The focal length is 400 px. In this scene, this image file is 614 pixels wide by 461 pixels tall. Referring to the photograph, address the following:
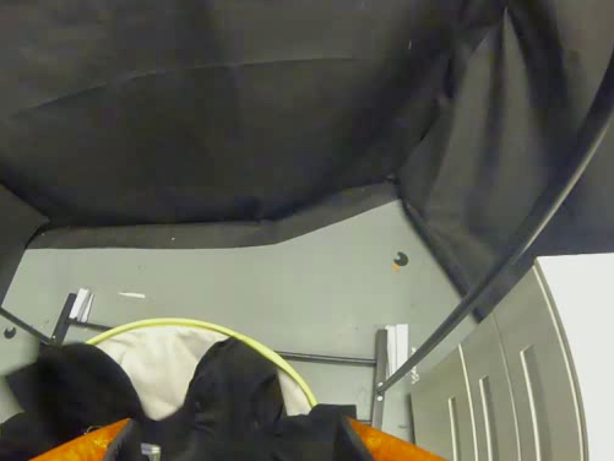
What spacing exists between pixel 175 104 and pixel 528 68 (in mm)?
804

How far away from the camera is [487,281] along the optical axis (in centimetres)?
36.4

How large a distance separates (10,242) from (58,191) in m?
0.263

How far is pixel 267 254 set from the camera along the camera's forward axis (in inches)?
41.08

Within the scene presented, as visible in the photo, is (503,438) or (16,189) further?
(16,189)

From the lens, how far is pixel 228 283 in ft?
3.226

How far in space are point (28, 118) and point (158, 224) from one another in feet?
1.717

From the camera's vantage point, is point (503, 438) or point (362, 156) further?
point (362, 156)

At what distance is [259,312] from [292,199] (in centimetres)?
36.9

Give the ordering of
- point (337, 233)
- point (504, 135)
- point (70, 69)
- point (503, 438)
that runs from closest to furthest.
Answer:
point (503, 438) → point (70, 69) → point (504, 135) → point (337, 233)

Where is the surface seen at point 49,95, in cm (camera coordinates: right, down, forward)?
(-54.6, -36.1, 68.4)

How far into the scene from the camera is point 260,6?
660 millimetres

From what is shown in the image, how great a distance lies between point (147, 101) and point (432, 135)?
0.728 m

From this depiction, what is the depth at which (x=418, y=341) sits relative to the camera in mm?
880

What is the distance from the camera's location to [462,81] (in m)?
0.885

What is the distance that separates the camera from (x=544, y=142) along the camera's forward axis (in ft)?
2.448

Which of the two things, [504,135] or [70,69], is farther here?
[504,135]

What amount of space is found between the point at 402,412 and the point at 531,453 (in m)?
0.494

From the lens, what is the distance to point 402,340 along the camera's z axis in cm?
83.8

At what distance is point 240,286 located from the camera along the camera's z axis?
0.979m

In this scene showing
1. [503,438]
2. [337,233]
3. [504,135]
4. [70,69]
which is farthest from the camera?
[337,233]

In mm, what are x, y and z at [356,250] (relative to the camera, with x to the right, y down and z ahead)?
(133, 60, 1052)

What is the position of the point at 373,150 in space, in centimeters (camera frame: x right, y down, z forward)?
(18.0, -24.1, 101.5)
